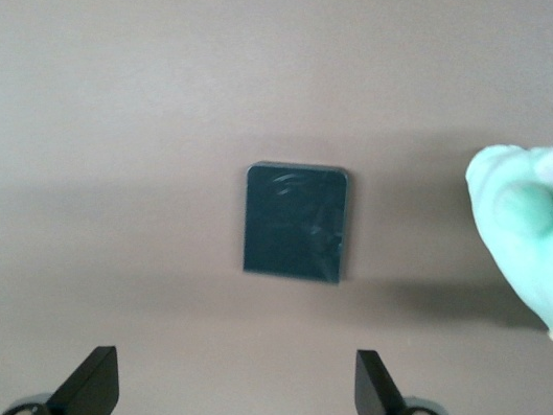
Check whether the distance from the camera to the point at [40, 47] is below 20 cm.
no
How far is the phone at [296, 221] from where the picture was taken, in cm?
29.5 cm
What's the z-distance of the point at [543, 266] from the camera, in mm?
180 mm
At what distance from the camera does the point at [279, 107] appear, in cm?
28.8 cm
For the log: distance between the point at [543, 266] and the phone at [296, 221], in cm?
15.6 cm
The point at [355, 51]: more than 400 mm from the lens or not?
no
